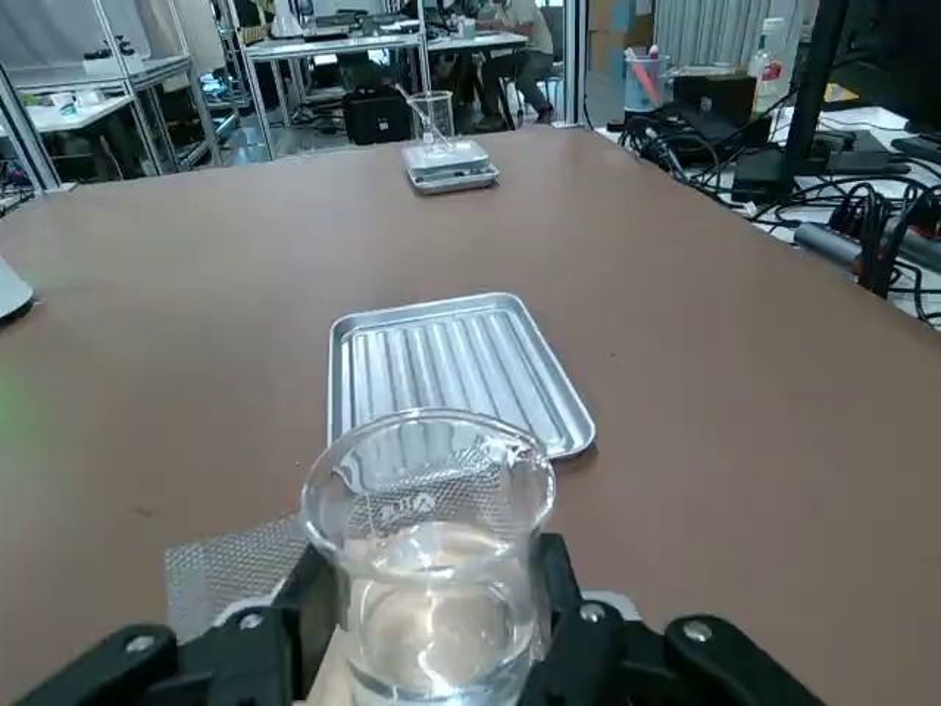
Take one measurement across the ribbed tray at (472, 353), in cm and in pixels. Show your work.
True span ≈ 22.0 cm
Edges: (330, 360), (568, 378)
Apparent span = √((568 − 330)² + (378 − 360)²) = 239 px
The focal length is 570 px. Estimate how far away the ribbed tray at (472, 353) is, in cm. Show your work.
Distance = focal length × true span ÷ apparent span = 570 × 22.0 ÷ 239 = 52.5 cm
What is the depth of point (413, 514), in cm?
16.9
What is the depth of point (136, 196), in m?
1.09
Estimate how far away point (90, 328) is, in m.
0.64
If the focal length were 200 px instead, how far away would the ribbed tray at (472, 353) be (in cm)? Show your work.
Distance = focal length × true span ÷ apparent span = 200 × 22.0 ÷ 239 = 18.4 cm
